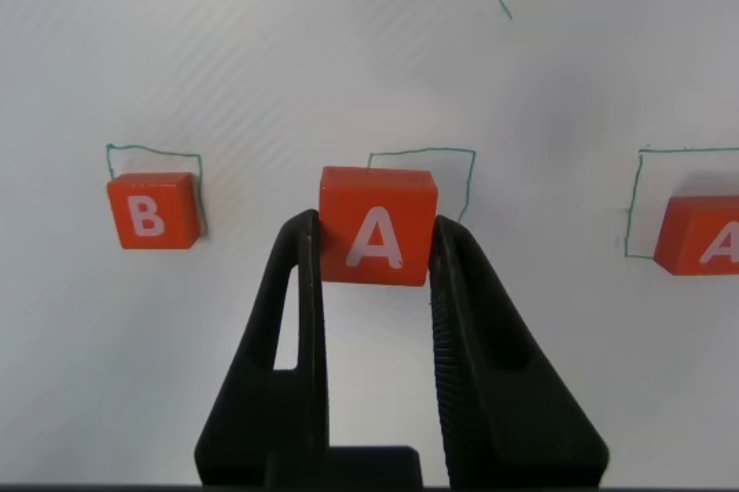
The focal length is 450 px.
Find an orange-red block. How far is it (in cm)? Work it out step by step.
Pixel: (150, 197)
Endpoints: (113, 213), (195, 209)
Size in pixels = √((195 − 113)² + (213 − 209)²) = 82 px
Actual size ≈ 3.2 cm
Distance from the camera = focal length × actual size ÷ size in pixels = 450 × 3.2 ÷ 82 = 17.6 cm
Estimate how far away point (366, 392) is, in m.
0.230
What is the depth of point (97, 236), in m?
0.200
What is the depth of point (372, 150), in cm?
17.8
